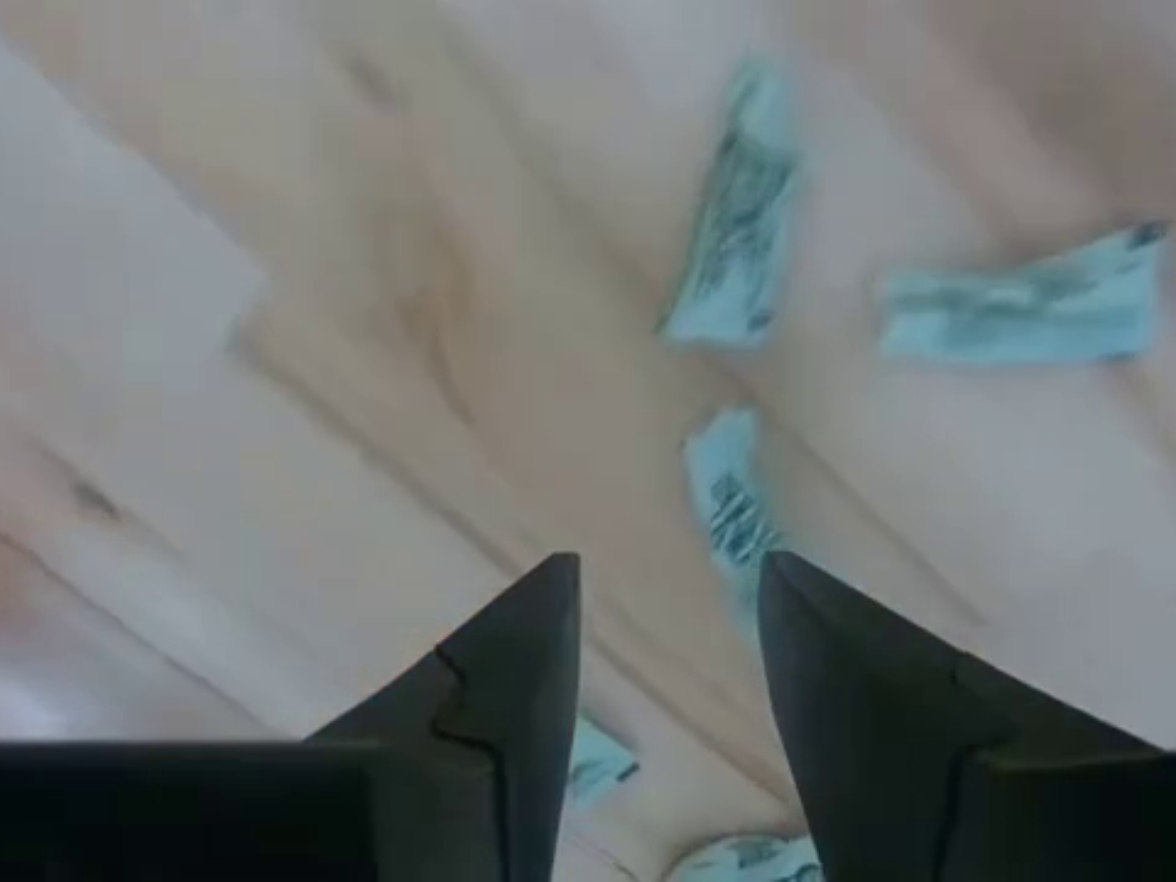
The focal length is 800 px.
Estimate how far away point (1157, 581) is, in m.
0.19
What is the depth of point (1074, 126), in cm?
16.2
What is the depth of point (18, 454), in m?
0.19
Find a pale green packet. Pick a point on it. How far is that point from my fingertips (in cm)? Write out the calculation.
Where the fingertips would meet: at (670, 582), depth ≈ 10.9 cm
Pale green packet: at (726, 302), depth ≈ 16.3 cm
Forward = object depth - fingertip depth = 16.3 - 10.9 = 5.4 cm
Right of the fingertips ≈ 1.7 cm
Down from the fingertips ≈ -4.8 cm
Distance = √(forward² + right² + down²) = √(5.4² + 1.7² + (-4.8)²) = 7.4 cm
